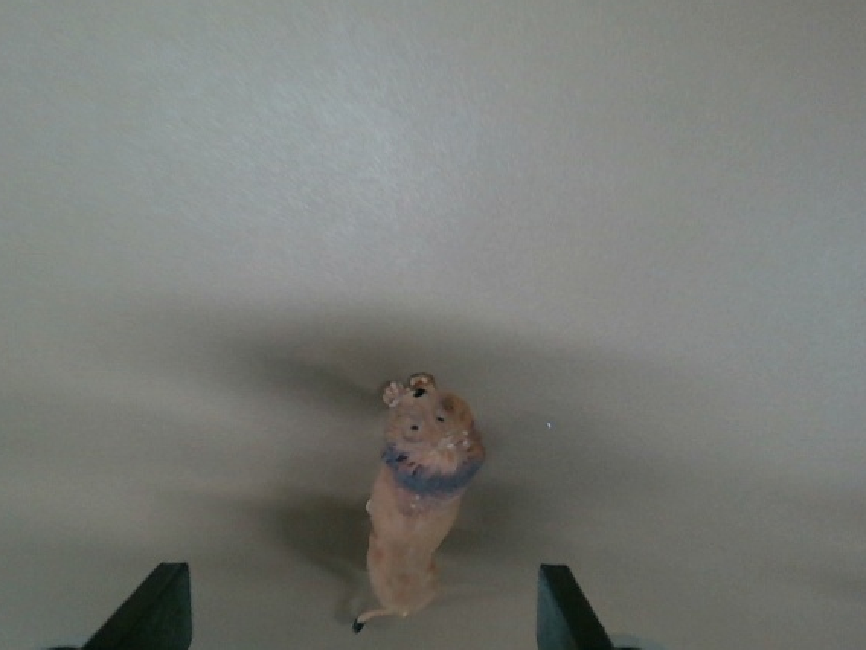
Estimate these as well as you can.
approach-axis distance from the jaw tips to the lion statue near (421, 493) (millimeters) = 25
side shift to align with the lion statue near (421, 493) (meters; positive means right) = +0.016
